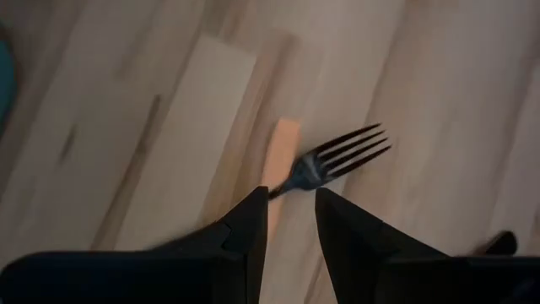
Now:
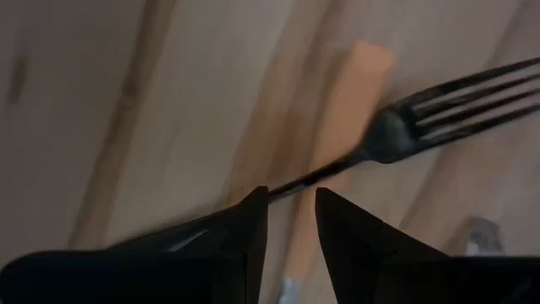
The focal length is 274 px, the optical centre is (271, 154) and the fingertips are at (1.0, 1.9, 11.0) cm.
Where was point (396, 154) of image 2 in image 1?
[312, 183]
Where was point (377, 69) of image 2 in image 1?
[293, 132]
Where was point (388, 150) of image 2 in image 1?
[307, 181]
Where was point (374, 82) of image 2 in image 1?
[292, 140]
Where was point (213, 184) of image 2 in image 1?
[194, 208]
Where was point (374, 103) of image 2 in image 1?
[294, 153]
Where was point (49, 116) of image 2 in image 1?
[85, 166]
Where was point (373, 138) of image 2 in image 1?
[297, 174]
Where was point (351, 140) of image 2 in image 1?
[283, 176]
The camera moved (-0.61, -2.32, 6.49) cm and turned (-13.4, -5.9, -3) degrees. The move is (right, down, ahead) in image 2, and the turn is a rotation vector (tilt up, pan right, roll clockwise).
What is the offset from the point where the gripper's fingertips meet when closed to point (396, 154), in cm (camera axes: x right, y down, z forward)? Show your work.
In image 1: (312, 183)
Lens distortion: small
With the camera's turn undone = (312, 183) rotated by (13.4, 5.9, 3) degrees = (342, 121)
Disparity in x = 342 - 396 = -54 px
Pixels from centre = 342 - 271 = 71 px
Depth = (focal length * move right - pixels from centre * move ahead) / disparity = (274 * (-0.61) - 71 * 6.49) / (-54) = (-167.14 - 460.79) / (-54) = -627.93 / (-54) = 11.6 cm
Right of the camera = (x - centre x) * depth / focal length = (396 - 271) * 11.6 / 274 = 5.3 cm
Down from the camera = (y - centre y) * depth / focal length = (154 - 154) * 11.6 / 274 = 0.0 cm
Offset = (right, down, depth) - fingertips = (5.3, 0.0, 11.6) - (1.0, 1.9, 11.0) = (4.3, -1.9, 0.6) cm
If I closed now, would that point be between the fingertips? maybe
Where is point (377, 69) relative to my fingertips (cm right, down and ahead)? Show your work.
In image 1: (293, 132)
Lens distortion: small
With the camera's turn undone = (293, 132) rotated by (13.4, 5.9, 3) degrees = (327, 66)
Disparity in x = 327 - 377 = -50 px
Pixels from centre = 327 - 271 = 56 px
Depth = (focal length * move right - pixels from centre * move ahead) / disparity = (274 * (-0.61) - 56 * 6.49) / (-50) = (-167.14 - 363.44) / (-50) = -530.58 / (-50) = 10.6 cm
Right of the camera = (x - centre x) * depth / focal length = (377 - 271) * 10.6 / 274 = 4.1 cm
Down from the camera = (y - centre y) * depth / focal length = (69 - 154) * 10.6 / 274 = -3.3 cm
Offset = (right, down, depth) - fingertips = (4.1, -3.3, 10.6) - (1.0, 1.9, 11.0) = (3.1, -5.2, -0.4) cm
If I closed now, would that point be between the fingertips? no
